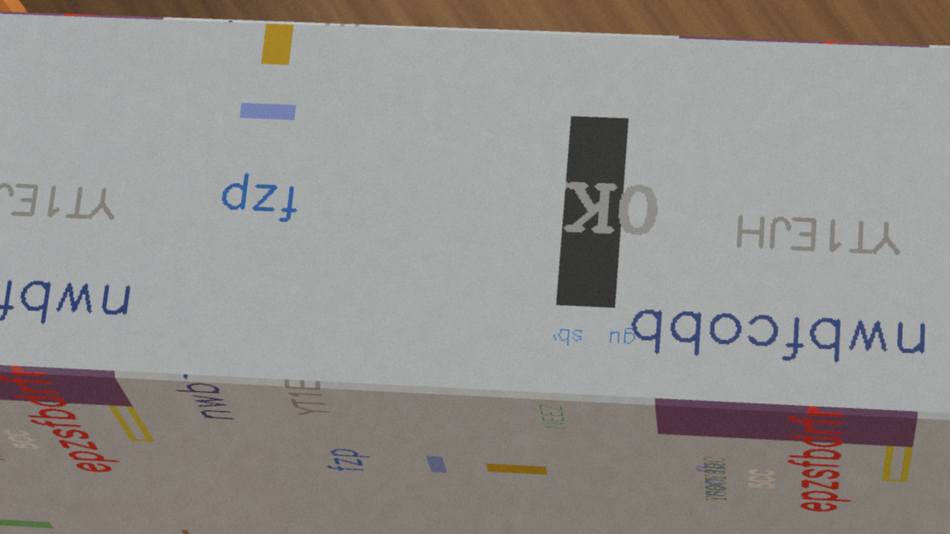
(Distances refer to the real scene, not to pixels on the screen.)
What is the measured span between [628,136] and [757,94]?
0.066 ft

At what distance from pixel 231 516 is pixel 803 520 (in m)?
0.10

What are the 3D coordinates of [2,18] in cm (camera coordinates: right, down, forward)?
(-7.2, -3.8, 44.7)

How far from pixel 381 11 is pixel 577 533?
0.974 ft

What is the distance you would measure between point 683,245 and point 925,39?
0.33m

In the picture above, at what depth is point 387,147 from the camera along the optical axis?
43.3cm

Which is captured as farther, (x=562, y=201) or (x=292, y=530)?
(x=292, y=530)

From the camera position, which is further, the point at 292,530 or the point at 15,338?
the point at 292,530

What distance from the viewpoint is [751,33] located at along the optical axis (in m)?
0.74

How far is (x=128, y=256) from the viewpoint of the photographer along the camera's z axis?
1.412 feet

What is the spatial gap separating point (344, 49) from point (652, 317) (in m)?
0.06

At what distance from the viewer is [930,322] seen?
0.41 m

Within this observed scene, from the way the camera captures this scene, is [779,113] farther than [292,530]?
No

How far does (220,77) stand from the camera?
44.0 centimetres

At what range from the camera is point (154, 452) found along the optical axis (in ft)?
1.50

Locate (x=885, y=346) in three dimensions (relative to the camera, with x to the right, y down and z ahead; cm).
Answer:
(5.8, 1.1, 41.5)

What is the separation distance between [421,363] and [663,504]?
6.0cm

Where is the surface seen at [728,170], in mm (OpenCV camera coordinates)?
(37, -14, 427)

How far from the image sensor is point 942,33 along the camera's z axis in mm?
736

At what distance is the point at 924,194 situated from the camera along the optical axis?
42.2cm

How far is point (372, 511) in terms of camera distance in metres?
0.48
